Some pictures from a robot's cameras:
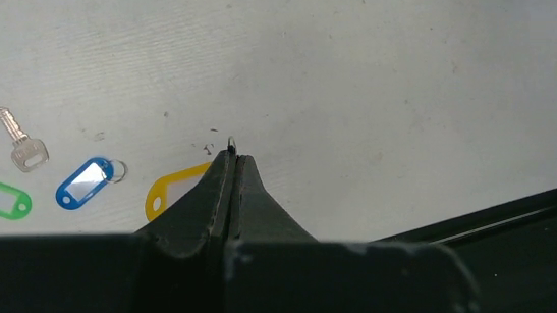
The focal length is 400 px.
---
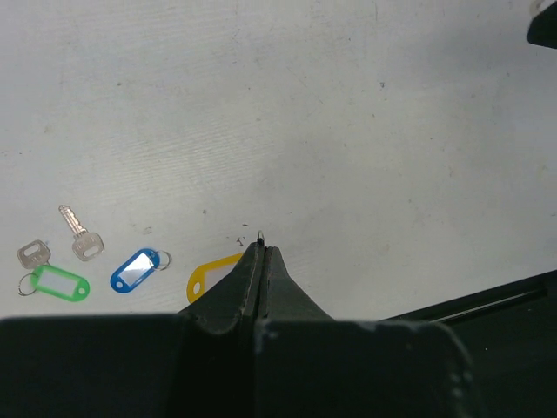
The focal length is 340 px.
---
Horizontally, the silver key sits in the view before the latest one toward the left.
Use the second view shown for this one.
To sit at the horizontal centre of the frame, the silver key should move right.
